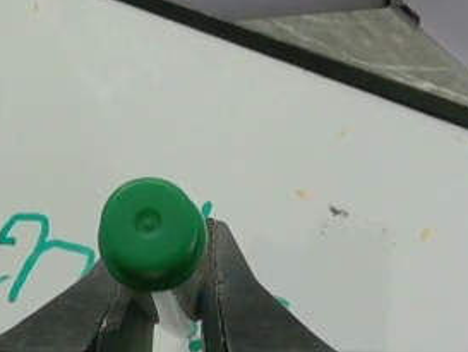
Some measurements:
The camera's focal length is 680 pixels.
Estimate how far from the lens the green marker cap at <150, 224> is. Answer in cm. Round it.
10 centimetres
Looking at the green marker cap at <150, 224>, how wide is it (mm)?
15 millimetres
